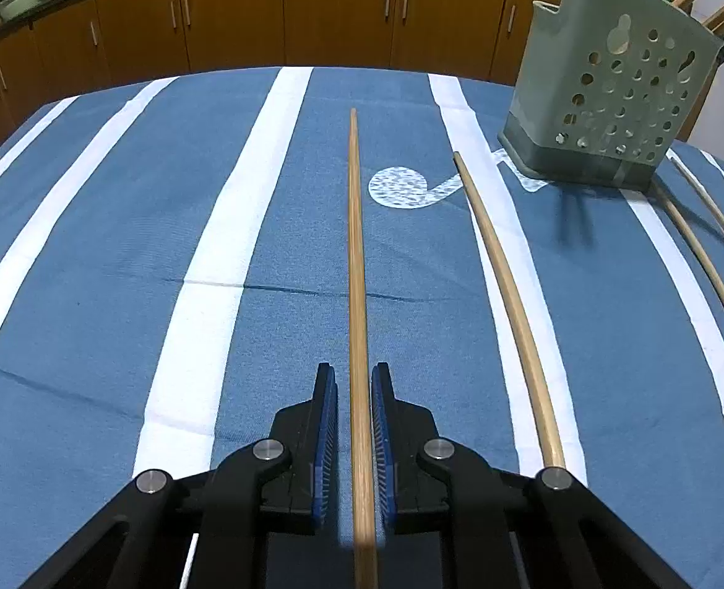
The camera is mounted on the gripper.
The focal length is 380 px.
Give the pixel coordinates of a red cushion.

I can't find the red cushion in this picture.

Any chopstick in view? Reply YES or NO.

YES.

For this image, is the surface at (306, 237) less than 3 in away from the camera? Reply YES or NO.

NO.

